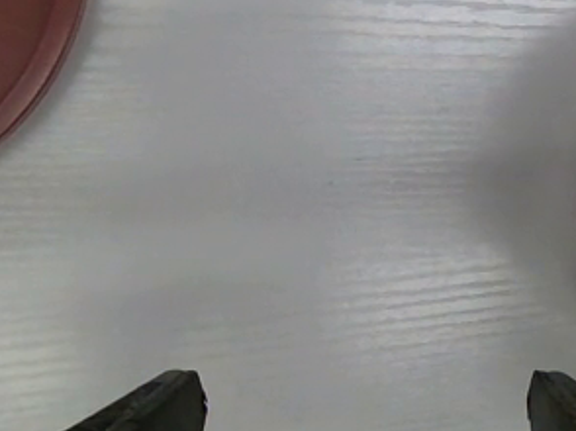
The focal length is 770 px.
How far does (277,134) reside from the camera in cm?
23.5

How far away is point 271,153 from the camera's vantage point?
0.773ft

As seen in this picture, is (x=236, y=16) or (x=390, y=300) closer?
(x=236, y=16)

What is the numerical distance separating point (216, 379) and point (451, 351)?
3.13 inches

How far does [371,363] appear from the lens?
0.25 m

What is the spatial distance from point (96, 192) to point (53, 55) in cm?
4.1

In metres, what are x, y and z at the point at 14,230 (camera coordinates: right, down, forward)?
(-0.077, 0.005, 0.230)

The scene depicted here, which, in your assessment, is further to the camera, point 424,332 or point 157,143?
point 424,332

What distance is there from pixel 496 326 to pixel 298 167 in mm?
88

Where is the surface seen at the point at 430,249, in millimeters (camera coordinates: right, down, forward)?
(47, 11, 248)

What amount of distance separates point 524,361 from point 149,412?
177mm

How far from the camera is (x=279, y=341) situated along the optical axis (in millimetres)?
247

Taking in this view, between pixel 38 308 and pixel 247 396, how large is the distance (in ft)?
0.23

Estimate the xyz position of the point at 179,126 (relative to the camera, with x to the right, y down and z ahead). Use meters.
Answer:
(-0.030, -0.025, 0.231)

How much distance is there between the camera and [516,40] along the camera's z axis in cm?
23.9

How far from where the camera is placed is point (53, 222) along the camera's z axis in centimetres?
23.1

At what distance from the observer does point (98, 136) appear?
229 mm

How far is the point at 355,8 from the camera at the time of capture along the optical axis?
0.23 m

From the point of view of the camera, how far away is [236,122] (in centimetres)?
23.2

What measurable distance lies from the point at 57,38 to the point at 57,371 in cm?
9.8

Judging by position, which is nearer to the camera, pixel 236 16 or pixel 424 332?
pixel 236 16
